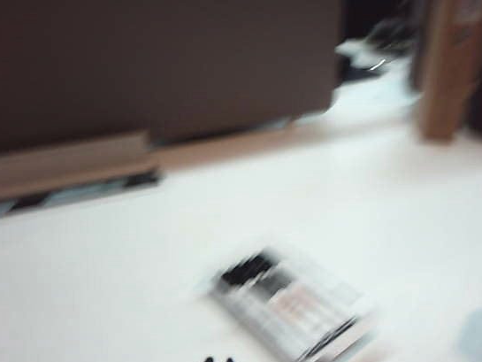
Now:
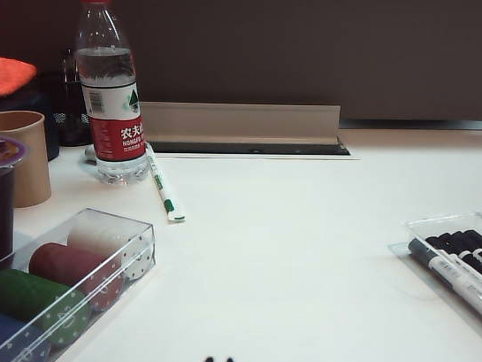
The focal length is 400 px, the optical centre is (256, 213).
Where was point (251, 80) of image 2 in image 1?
[43, 120]
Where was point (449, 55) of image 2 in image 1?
[237, 69]
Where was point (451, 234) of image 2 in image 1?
[241, 265]
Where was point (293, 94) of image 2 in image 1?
[95, 127]
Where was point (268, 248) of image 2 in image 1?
[74, 325]
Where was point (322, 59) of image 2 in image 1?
[115, 90]
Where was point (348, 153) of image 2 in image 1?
[159, 182]
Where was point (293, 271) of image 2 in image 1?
[99, 347]
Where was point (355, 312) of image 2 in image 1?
out of view
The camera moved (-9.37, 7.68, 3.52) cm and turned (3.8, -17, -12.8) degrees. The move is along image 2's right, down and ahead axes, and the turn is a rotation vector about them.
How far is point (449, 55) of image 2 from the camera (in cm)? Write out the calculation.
In image 1: (237, 69)
Lens distortion: small
Without the rotation = (237, 69) rotated by (-3.8, 17, 12.8) degrees = (387, 106)
Parallax in x = 387 − 449 = -62 px
Pixels from centre = 387 − 256 = 131 px
Depth = (focal length × move right − pixels from centre × move ahead) / parallax = (400 × (-9.37) − 131 × 3.52) / (-62) = (-3748 − 461.12) / (-62) = -4209.12 / (-62) = 67.9 cm
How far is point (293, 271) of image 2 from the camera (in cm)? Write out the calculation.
In image 1: (99, 347)
Lens distortion: small
Without the rotation = (99, 347) rotated by (-3.8, 17, 12.8) degrees = (196, 342)
Parallax in x = 196 − 293 = -97 px
Pixels from centre = 196 − 256 = -60 px
Depth = (focal length × move right − pixels from centre × move ahead) / parallax = (400 × (-9.37) − (-60) × 3.52) / (-97) = (-3748 − (-211.2)) / (-97) = -3536.8 / (-97) = 36.5 cm
